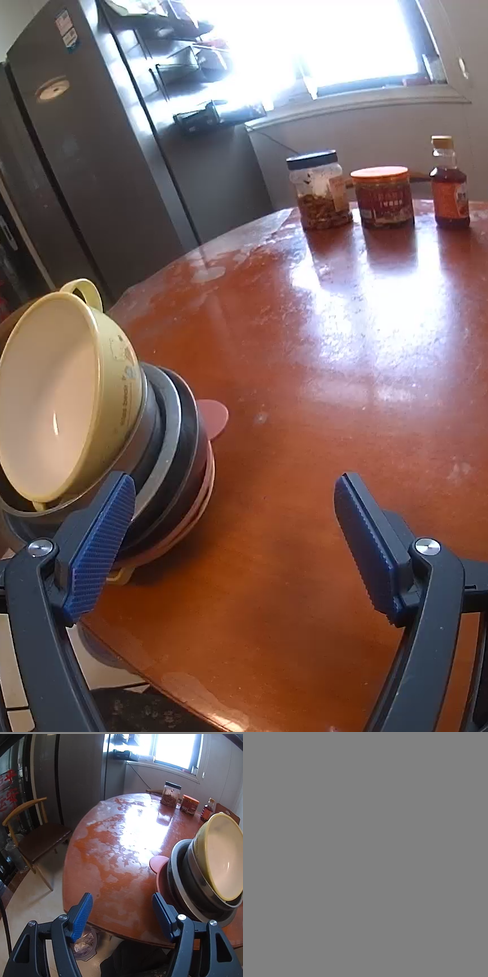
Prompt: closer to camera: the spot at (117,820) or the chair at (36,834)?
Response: Of the spot at (117,820) and the chair at (36,834), the camera is closer to the spot at (117,820).

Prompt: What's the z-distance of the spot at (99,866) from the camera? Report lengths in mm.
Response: The z-distance from the camera to the spot at (99,866) is 206 mm.

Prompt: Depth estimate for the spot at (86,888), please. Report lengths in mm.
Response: Measured from the camera, the spot at (86,888) is 169 mm away.

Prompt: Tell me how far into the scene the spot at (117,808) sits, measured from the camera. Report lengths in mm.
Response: In this image, the depth of the spot at (117,808) is roughly 423 mm.

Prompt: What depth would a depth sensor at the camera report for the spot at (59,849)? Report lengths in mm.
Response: As far as I can tell, the spot at (59,849) is 1273 mm from the camera.

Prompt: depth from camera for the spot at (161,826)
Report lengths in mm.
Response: The camera sees the spot at (161,826) at a depth of 353 mm.

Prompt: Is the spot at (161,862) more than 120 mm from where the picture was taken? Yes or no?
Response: yes

